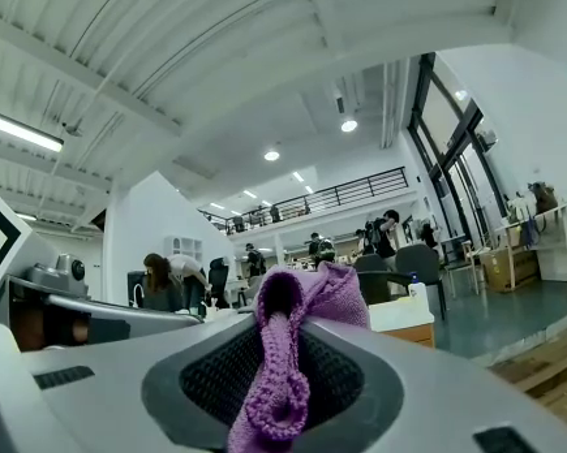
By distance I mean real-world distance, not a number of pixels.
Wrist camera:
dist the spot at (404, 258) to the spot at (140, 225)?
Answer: 4.19 metres
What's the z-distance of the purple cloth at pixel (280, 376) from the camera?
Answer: 0.08 metres
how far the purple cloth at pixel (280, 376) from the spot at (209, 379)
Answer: 0.03 metres
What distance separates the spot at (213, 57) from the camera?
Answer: 1.34 metres
